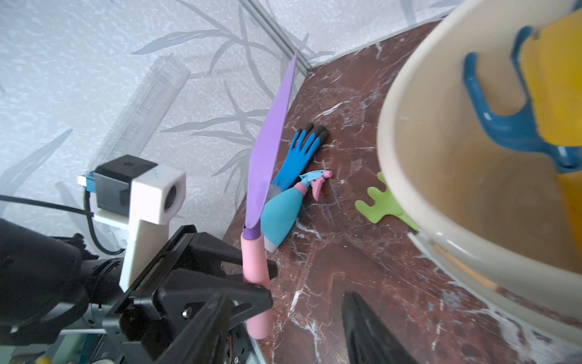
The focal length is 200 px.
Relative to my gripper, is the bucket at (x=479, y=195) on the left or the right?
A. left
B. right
B. right
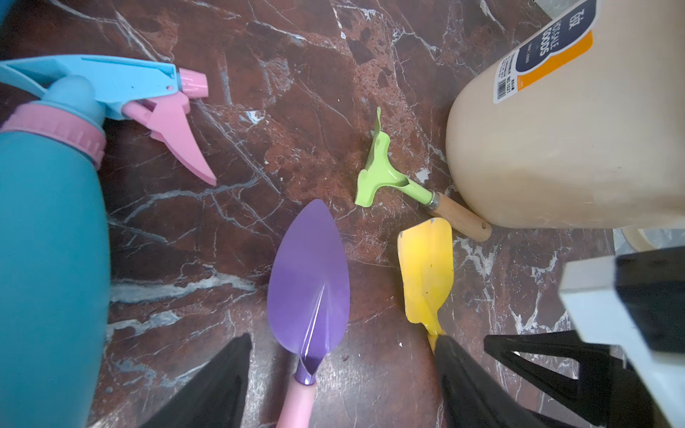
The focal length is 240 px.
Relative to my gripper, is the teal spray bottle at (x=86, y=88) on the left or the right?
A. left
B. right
A. left
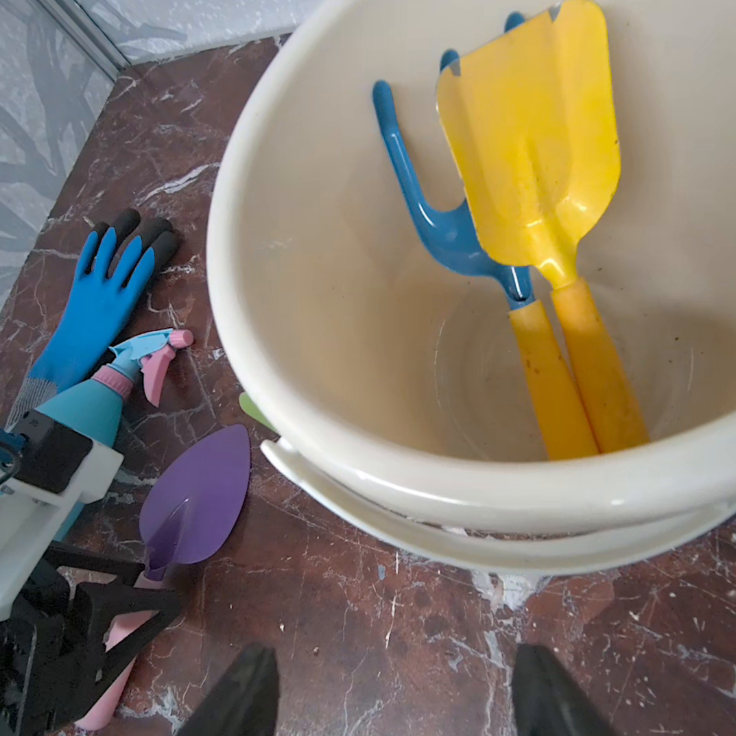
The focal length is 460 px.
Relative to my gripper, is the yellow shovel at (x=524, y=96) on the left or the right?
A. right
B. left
A. right
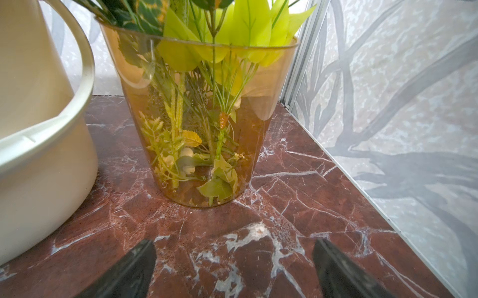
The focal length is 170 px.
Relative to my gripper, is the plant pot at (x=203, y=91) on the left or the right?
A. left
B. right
A. left
